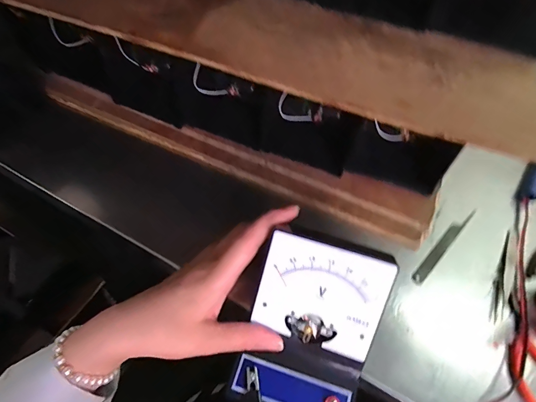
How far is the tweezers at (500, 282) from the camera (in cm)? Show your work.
Edges: (507, 230), (501, 317)
Actual size across the view ~ 8.8 cm
Size in pixels = sqrt((507 - 501)**2 + (317 - 230)**2) = 87 px
Focal length ~ 350 px
Distance from the camera = focal length * actual size / size in pixels = 350 * 8.8 / 87 = 35.4 cm
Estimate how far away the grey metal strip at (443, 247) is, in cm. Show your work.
Edges: (474, 210), (416, 284)
Actual size across the view ~ 9.9 cm
Size in pixels = sqrt((474 - 416)**2 + (284 - 210)**2) = 94 px
Distance from the camera = focal length * actual size / size in pixels = 350 * 9.9 / 94 = 36.9 cm
